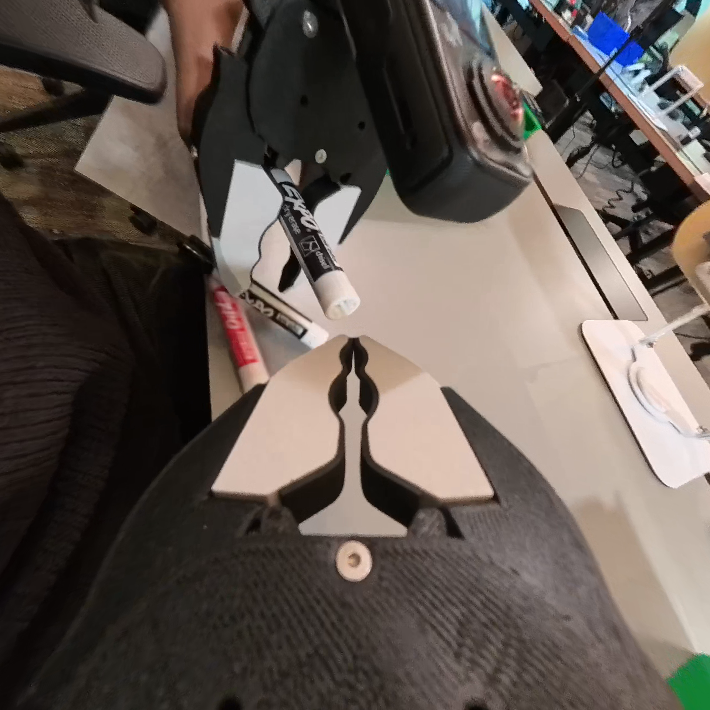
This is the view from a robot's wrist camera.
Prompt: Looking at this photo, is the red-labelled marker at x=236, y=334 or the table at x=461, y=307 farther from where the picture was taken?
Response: table

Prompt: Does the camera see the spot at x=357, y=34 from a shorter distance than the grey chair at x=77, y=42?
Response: yes

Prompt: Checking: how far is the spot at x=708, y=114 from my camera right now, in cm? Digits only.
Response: 141.3

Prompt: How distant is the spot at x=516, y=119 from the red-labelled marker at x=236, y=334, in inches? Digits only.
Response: 7.4

